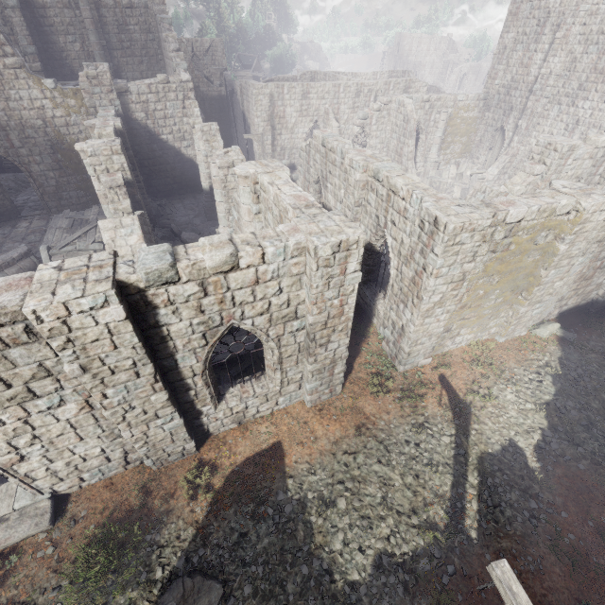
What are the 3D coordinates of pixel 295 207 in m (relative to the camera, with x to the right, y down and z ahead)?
(-0.18, -2.39, 7.61)

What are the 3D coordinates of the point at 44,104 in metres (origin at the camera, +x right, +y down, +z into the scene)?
(-15.08, -11.59, 17.70)

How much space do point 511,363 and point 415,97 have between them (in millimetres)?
22950

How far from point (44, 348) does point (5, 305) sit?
3.52 feet

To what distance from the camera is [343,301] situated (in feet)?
25.1

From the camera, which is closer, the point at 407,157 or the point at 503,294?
the point at 503,294

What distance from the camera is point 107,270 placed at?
5.38 meters

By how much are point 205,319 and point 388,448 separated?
680cm

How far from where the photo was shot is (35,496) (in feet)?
26.2

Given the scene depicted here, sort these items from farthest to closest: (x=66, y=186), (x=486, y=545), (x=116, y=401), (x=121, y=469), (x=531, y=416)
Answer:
1. (x=66, y=186)
2. (x=531, y=416)
3. (x=121, y=469)
4. (x=486, y=545)
5. (x=116, y=401)

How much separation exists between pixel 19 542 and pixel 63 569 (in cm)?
154

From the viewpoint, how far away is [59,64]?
76.4ft

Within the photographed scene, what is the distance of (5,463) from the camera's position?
6.86m

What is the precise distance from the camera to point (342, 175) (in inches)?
526

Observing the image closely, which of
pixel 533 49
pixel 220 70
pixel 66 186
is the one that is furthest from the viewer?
pixel 220 70

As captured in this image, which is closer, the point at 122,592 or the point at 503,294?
the point at 122,592

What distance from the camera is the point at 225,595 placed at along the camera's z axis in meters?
6.80

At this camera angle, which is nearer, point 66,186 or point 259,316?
point 259,316

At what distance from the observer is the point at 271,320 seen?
7.55m

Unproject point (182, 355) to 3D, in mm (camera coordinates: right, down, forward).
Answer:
(-2795, 1248, 7070)

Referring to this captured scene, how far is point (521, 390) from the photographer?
10688 mm

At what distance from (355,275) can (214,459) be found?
22.5 ft

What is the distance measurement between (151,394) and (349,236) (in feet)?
18.7
